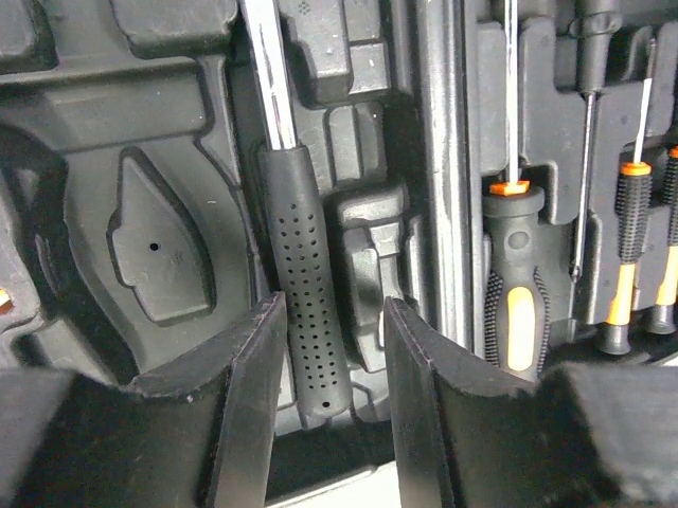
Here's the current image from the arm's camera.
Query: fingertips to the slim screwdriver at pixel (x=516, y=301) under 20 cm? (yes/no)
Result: yes
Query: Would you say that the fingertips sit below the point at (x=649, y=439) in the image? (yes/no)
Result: no
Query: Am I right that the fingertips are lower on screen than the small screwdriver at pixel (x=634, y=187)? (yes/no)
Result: yes
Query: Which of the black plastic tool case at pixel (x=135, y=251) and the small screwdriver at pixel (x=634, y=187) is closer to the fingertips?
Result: the black plastic tool case
